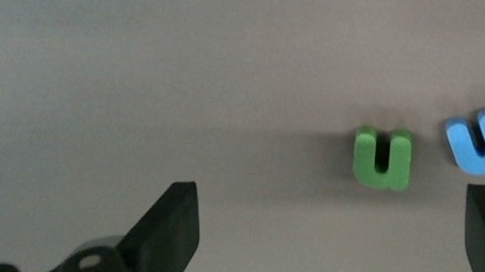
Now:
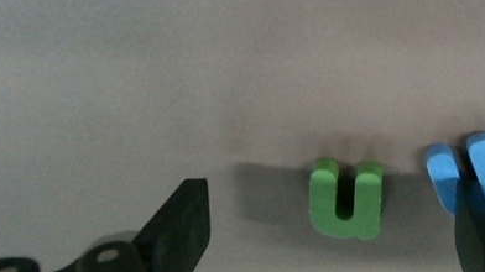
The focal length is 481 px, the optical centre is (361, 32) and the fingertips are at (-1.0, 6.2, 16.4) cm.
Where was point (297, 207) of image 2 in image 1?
[342, 164]
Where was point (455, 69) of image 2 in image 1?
[470, 59]
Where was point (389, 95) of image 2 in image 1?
[418, 77]
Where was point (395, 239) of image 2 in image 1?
[419, 190]
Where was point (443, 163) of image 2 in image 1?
[459, 131]
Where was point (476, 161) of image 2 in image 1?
out of view
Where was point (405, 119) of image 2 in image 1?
[429, 96]
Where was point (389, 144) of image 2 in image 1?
[417, 115]
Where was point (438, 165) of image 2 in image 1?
[455, 132]
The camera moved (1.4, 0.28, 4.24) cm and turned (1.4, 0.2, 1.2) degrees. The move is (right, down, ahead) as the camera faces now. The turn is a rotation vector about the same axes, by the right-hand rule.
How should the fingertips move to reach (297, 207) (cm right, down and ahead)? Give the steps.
Match in image 1: (342, 164)
Lens distortion: small
With the camera's turn undone = (342, 164) rotated by (-1.4, -0.2, -1.2) degrees = (343, 177)
Shift in x = 343 - 297 = 46 px
Pixels from centre = 343 - 361 = -18 px
Depth = (focal length * move right - pixels from centre * move ahead) / shift = (481 * 1.4 - (-18) * 4.24) / 46 = (673.4 - (-76.32)) / 46 = 749.72 / 46 = 16.3 cm
Right of the camera = (x - centre x) * depth / focal length = (297 - 361) * 16.3 / 481 = -2.2 cm
Down from the camera = (y - centre y) * depth / focal length = (207 - 32) * 16.3 / 481 = 5.9 cm
Offset = (right, down, depth) - fingertips = (-2.2, 5.9, 16.3) - (-1.0, 6.2, 16.4) = (-1.2, -0.3, -0.1) cm
If I closed now, would that point be between the fingertips? yes
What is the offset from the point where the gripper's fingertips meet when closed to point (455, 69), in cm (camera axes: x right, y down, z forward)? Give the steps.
Match in image 1: (470, 59)
Lens distortion: small
With the camera's turn undone = (470, 59) rotated by (-1.4, -0.2, -1.2) degrees = (469, 69)
Shift in x = 469 - 455 = 14 px
Pixels from centre = 469 - 361 = 108 px
Depth = (focal length * move right - pixels from centre * move ahead) / shift = (481 * 1.4 - 108 * 4.24) / 14 = (673.4 - 457.92) / 14 = 215.48 / 14 = 15.4 cm
Right of the camera = (x - centre x) * depth / focal length = (455 - 361) * 15.4 / 481 = 3.0 cm
Down from the camera = (y - centre y) * depth / focal length = (69 - 32) * 15.4 / 481 = 1.2 cm
Offset = (right, down, depth) - fingertips = (3.0, 1.2, 15.4) - (-1.0, 6.2, 16.4) = (4.0, -5.0, -1.0) cm
If I closed now, would that point be between the fingertips? no
